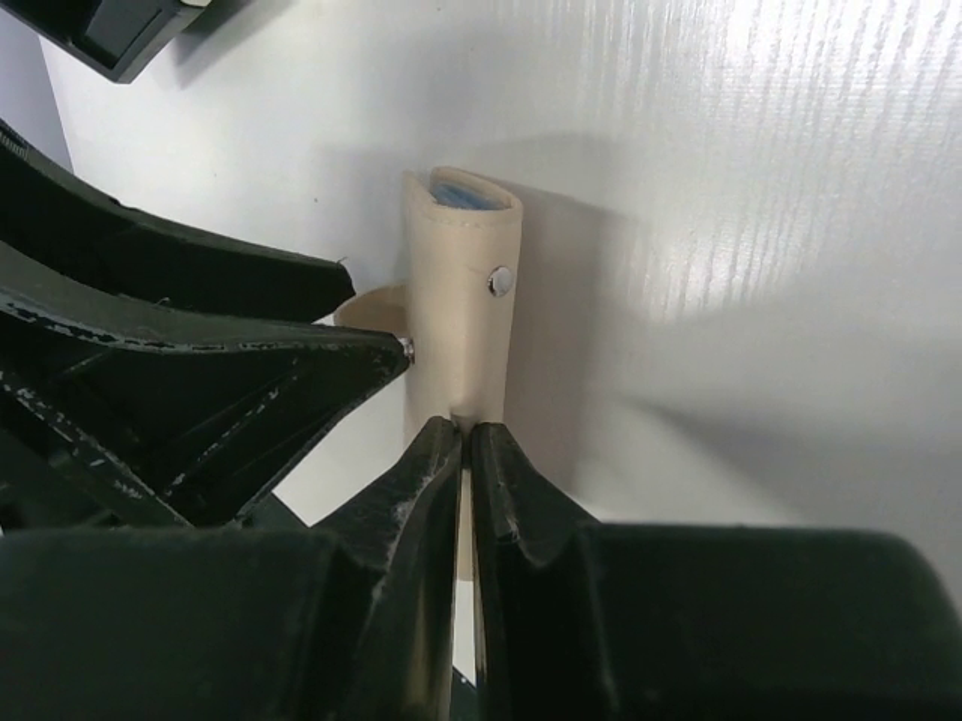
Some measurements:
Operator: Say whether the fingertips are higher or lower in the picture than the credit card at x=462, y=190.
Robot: lower
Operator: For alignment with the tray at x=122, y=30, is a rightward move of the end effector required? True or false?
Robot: false
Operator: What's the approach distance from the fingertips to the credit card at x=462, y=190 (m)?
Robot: 0.067 meters
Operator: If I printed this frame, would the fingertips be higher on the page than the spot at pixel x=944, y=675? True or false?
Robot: true
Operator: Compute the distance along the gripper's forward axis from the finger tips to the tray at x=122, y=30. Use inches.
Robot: 7.6 inches
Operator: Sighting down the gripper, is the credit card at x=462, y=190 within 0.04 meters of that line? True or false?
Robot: true
